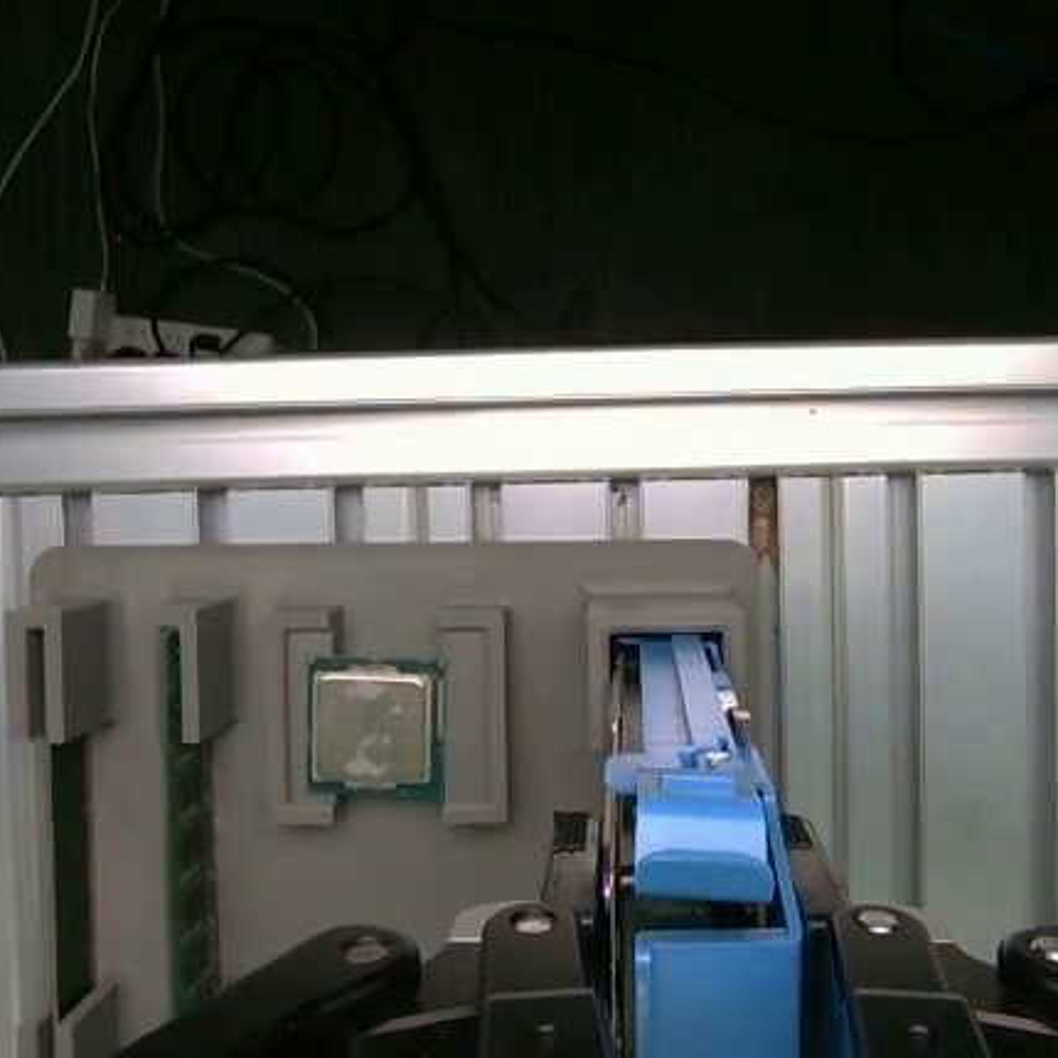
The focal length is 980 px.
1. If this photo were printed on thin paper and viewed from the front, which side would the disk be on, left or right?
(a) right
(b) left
a
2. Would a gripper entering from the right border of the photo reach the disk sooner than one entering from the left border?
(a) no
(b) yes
b
